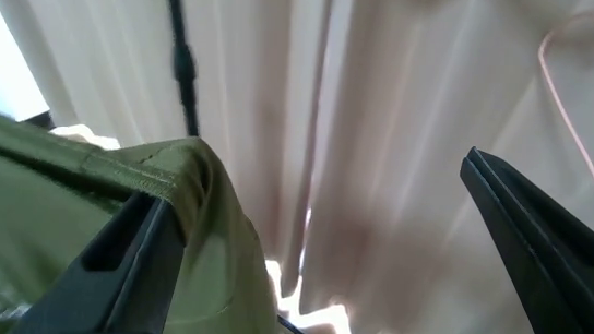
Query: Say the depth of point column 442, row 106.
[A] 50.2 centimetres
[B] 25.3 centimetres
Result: [A] 50.2 centimetres
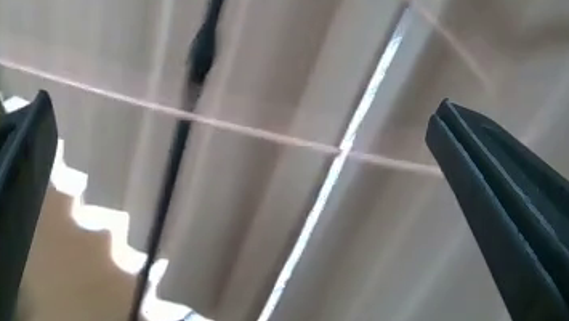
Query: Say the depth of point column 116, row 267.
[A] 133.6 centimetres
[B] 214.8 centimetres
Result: [A] 133.6 centimetres
